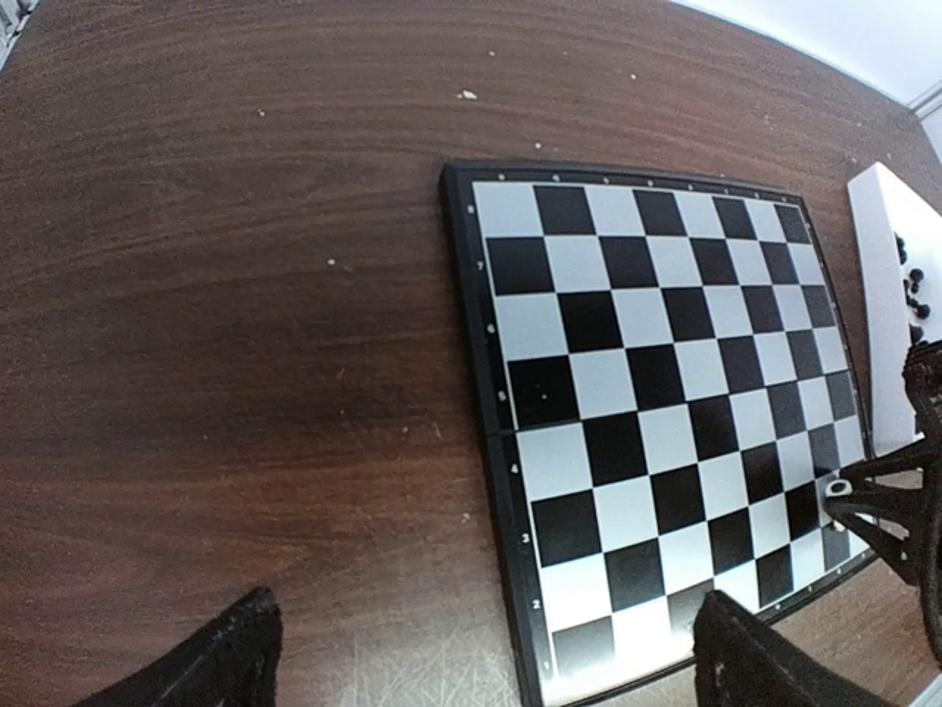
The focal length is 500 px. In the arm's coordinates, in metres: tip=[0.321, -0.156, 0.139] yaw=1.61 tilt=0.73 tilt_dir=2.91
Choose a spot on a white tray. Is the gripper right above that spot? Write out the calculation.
White tray: pixel (883, 221)
Spot straight below the gripper: (423, 557)
Gap right in the image ≈ 0.372 m
Gap up in the image ≈ 0.236 m
Image right, in the arm's axes = (cos(yaw), sin(yaw)) = (cos(1.61), sin(1.61)) = (-0.039, 0.999)
Image up, in the arm's axes = (-sin(yaw), cos(yaw)) = (-0.999, -0.039)
Move = gap right × image right + gap up × image up = 0.372 × (-0.039, 0.999) + 0.236 × (-0.999, -0.039) = (-0.250, 0.362) m
New position = tip + move = (0.321, -0.156) + (-0.250, 0.362) = (0.071, 0.206) m
Distance to move = √((-0.250)² + 0.362²) = 0.440 m
Lined up (within 0.02 m)? 0.440 ≥ 0.02, so no
